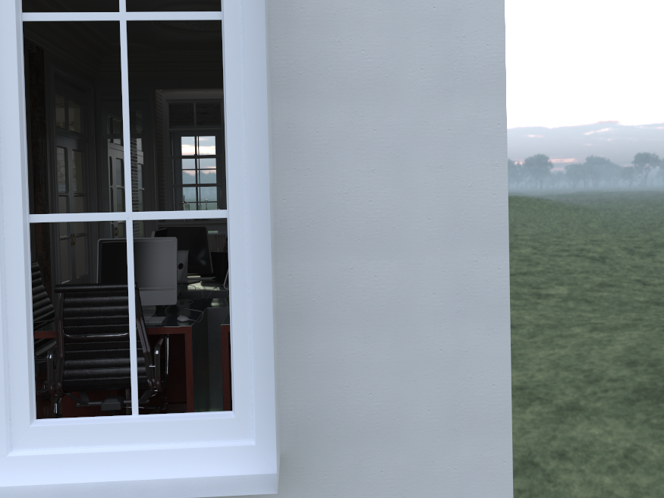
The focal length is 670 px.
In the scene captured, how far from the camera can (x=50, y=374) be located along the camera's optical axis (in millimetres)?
3622

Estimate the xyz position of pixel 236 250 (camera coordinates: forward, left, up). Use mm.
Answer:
(1857, 263, -3)

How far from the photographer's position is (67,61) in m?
6.34

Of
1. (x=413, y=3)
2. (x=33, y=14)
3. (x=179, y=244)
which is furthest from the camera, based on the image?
(x=179, y=244)

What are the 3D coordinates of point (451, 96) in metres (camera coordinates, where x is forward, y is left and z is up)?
(1.97, -0.35, 0.45)

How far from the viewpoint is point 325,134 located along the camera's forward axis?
1.96m

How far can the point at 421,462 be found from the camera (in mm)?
2051

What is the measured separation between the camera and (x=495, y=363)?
2.04m

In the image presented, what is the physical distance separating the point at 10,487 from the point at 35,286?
10.7 feet

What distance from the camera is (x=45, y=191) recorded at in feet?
19.2

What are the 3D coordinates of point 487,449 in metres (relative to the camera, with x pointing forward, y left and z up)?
(2.06, -0.47, -0.61)

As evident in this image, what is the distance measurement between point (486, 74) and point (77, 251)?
18.9 ft

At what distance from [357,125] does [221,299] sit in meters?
3.06

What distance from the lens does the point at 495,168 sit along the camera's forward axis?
200 centimetres

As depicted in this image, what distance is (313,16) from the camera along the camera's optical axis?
1936 millimetres

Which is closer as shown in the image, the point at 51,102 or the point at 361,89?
the point at 361,89

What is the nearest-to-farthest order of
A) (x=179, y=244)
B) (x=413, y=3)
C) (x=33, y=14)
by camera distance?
(x=33, y=14) < (x=413, y=3) < (x=179, y=244)

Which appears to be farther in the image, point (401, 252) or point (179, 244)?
point (179, 244)

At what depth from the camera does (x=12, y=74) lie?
1.79 meters

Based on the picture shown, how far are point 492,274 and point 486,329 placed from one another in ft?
0.55

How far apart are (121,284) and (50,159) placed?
2993mm

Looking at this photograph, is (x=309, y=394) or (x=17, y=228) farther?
(x=309, y=394)

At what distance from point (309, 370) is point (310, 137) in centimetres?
69
